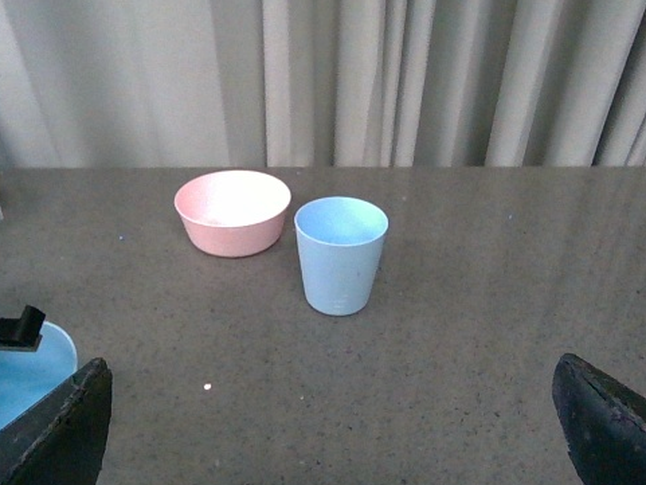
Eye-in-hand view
Prompt: Estimate how far from the lens the spot at x=191, y=392 is. [inches]
Response: Approximately 15.3 inches.

Prompt: Estimate how far from the lens the pink bowl seen at x=234, y=210 is. [inches]
Response: Approximately 24.0 inches.

Prompt: Estimate how far from the lens the pale curtain seen at x=394, y=43 is. [inches]
Response: Approximately 24.8 inches.

Prompt: Estimate how far from the lens the spot at x=188, y=263 is. [inches]
Response: Approximately 20.8 inches.

Prompt: Estimate how far from the lens the spot at x=567, y=140 is. [inches]
Response: Approximately 28.8 inches.

